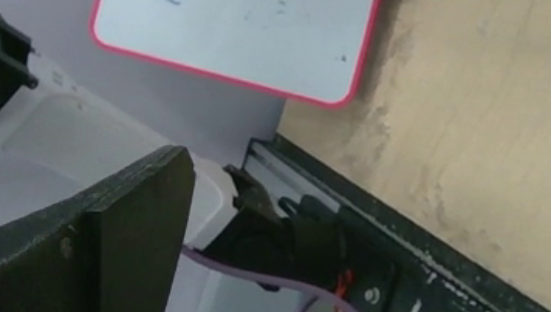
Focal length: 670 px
The camera's distance to the point at x=477, y=159 comes out to 52 cm.
Between the point at x=54, y=88 and the point at x=95, y=61, the one more in the foreground is the point at x=54, y=88.
The range from the camera to the point at x=384, y=195 is 63 cm.
The depth at the point at x=296, y=156 is 82 cm.
The point at x=336, y=306 sits 63 cm from the camera.
The image puts the point at x=58, y=138 at a depth of 49 cm.
